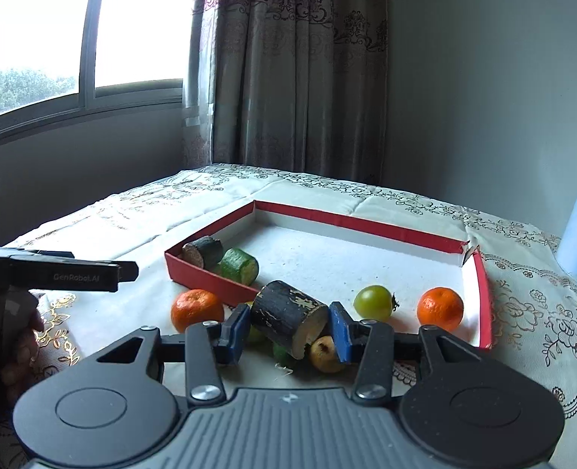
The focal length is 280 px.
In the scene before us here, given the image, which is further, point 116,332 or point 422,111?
point 422,111

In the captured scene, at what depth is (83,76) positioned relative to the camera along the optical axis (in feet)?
2.129

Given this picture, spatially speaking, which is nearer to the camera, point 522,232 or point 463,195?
point 522,232

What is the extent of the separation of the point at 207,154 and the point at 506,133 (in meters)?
1.067

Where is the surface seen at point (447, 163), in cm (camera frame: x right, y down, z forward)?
(66.0, -29.8, 101.5)

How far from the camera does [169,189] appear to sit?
58.5 cm

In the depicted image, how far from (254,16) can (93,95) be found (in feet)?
1.920

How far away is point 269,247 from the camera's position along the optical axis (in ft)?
1.162

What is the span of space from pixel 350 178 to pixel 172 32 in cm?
98.8

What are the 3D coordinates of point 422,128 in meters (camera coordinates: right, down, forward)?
(0.585, -0.466, 1.073)

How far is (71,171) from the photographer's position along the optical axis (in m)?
0.730

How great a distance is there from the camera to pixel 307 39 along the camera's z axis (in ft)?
2.717

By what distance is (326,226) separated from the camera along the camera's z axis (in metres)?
0.382

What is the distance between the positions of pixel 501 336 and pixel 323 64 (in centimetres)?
100.3

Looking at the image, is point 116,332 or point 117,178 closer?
point 116,332

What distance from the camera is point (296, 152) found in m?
0.996

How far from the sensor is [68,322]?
7.78 inches
